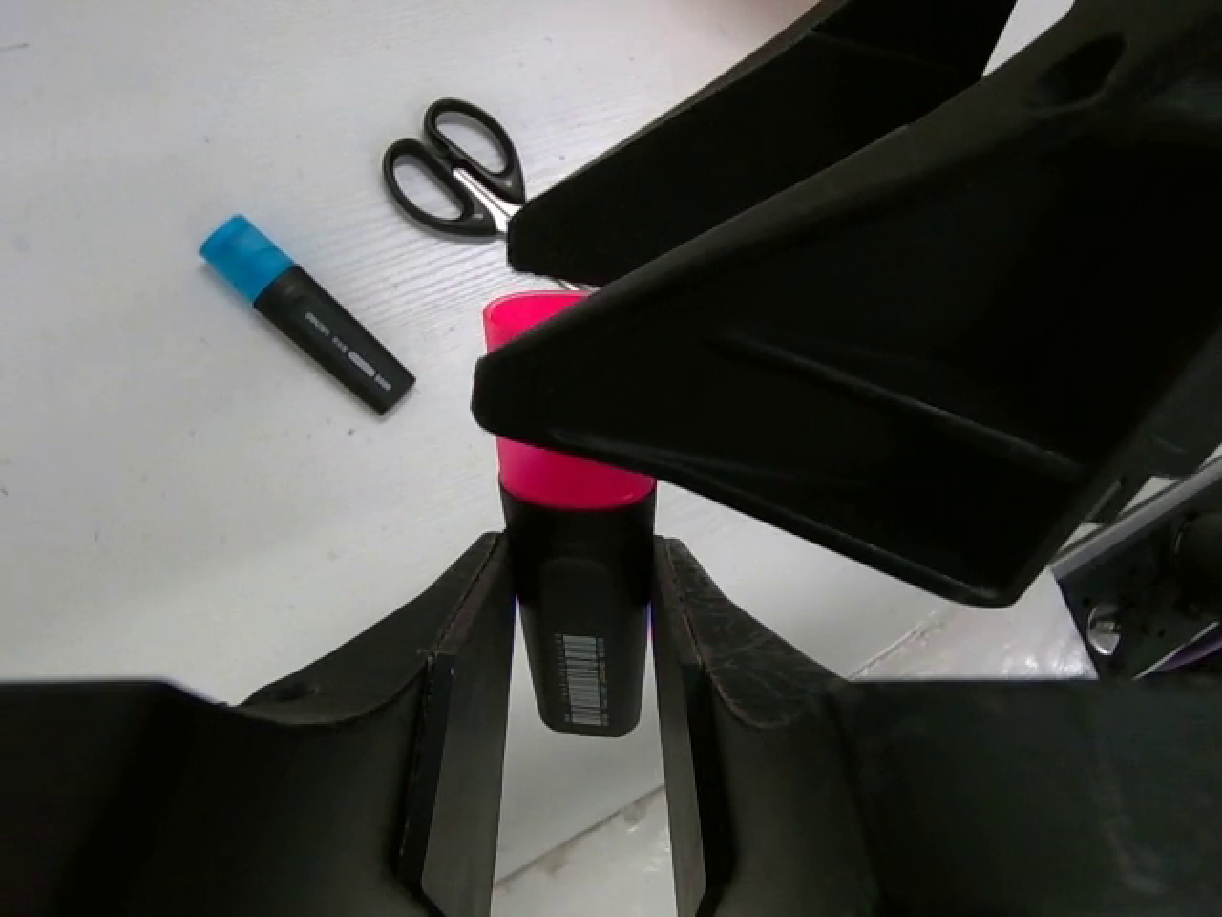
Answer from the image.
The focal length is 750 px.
Prompt: Can the hand, opened 1.3cm, get around the blue-capped highlighter? Write 1 for yes and 0 for no.
Response: 0

Prompt: From the image, estimate how long the blue-capped highlighter really is. Round it.
Response: 10cm.

Prompt: I'd like the distance from the camera to the blue-capped highlighter. Round it.
Response: 32cm.

